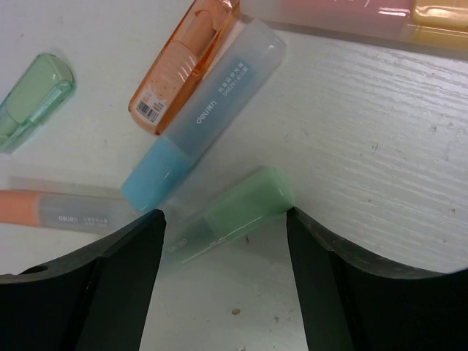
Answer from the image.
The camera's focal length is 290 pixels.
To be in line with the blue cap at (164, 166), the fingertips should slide 3.2 cm to the left.
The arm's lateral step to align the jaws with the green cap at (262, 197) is 1.9 cm to the right.
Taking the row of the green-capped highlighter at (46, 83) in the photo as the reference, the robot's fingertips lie below it.
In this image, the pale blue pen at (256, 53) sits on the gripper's right.
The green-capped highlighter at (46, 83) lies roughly 13.3 cm from the fingertips.
